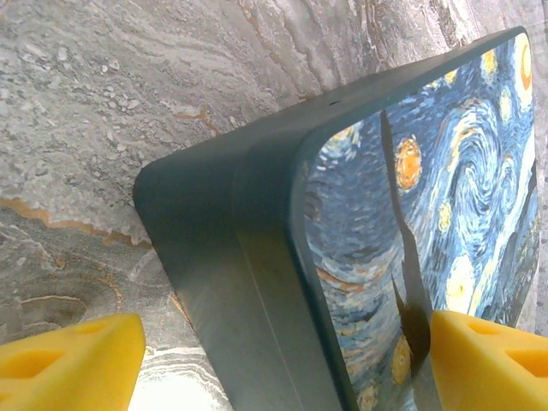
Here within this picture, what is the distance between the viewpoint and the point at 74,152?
96 millimetres

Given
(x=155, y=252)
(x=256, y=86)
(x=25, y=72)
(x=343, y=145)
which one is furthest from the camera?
(x=256, y=86)

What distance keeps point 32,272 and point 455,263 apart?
0.401ft

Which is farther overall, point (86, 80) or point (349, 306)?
point (86, 80)

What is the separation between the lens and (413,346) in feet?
0.280

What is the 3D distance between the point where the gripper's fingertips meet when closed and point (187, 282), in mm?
30

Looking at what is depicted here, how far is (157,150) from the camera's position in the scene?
4.45 inches

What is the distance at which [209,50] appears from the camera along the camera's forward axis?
0.124 m

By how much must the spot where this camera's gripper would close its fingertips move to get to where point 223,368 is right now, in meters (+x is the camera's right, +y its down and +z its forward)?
(-0.019, 0.022, 0.022)

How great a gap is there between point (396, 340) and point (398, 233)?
0.083 ft

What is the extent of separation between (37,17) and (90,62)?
15 millimetres

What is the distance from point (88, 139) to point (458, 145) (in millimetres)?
109

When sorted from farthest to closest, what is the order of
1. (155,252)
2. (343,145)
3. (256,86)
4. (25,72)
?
(256,86) → (155,252) → (25,72) → (343,145)

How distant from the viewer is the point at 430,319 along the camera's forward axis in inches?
3.61

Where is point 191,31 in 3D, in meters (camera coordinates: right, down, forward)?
(-0.029, -0.062, 0.119)

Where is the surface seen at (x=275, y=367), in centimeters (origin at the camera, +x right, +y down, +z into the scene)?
(0.1, 3.9, 8.0)

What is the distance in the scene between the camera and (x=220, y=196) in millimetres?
67

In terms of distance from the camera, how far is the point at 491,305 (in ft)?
0.435

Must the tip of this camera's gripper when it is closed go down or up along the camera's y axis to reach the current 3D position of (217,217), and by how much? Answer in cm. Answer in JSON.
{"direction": "up", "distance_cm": 3.2}

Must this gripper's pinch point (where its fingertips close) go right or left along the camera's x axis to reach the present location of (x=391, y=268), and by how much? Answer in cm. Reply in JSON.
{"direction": "right", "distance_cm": 2.5}

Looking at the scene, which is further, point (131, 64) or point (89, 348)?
point (131, 64)

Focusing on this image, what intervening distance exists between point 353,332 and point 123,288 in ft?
0.252

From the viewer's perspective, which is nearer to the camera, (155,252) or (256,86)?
(155,252)

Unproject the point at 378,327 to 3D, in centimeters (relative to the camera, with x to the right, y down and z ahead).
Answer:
(2.3, 2.6, 7.2)

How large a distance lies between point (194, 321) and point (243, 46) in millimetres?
107

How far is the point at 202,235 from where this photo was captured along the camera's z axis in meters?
0.078

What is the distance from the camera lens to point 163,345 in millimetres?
118
